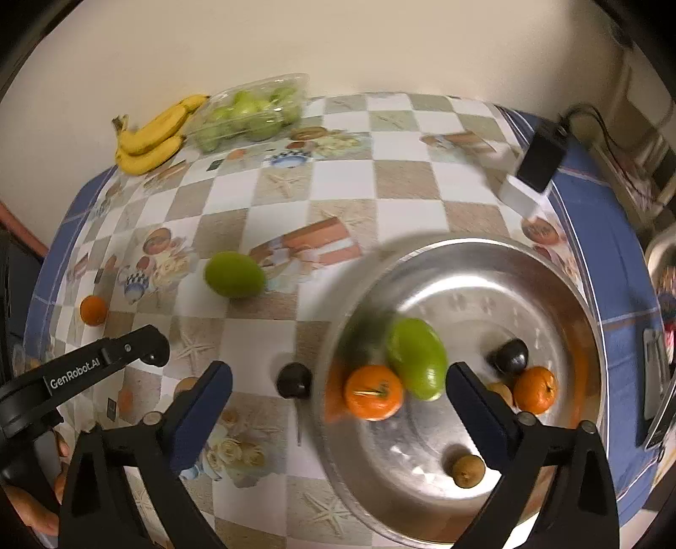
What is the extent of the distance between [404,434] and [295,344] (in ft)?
0.349

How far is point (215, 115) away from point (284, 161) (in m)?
0.188

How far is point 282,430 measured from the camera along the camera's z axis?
16.9 cm

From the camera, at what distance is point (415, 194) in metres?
0.236

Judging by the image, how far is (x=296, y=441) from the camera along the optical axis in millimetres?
165

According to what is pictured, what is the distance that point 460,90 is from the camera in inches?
11.65

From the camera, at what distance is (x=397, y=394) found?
0.147 m

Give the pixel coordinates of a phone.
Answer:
[655, 380]

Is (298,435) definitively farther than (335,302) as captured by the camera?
No

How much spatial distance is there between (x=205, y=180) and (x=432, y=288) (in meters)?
0.303

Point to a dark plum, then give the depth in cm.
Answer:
(509, 357), 14.9 cm

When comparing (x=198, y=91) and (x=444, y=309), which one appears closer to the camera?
(x=444, y=309)

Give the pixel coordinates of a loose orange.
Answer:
[93, 311]

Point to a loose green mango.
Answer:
[235,275]

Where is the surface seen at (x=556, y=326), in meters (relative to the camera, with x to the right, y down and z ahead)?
(0.187, 0.031, 0.160)

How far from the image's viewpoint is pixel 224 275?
0.190 meters

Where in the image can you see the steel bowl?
(562,292)

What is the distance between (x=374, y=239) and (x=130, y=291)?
0.286 m

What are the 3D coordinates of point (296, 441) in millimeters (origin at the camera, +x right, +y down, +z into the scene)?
(-29, 111, 165)

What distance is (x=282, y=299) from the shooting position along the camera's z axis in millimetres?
210

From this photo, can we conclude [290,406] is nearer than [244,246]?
Yes

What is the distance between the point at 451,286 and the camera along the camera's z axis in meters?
0.191

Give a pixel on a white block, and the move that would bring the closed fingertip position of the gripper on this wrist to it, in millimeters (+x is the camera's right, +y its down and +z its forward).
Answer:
(521, 196), offset (184, -130, 69)
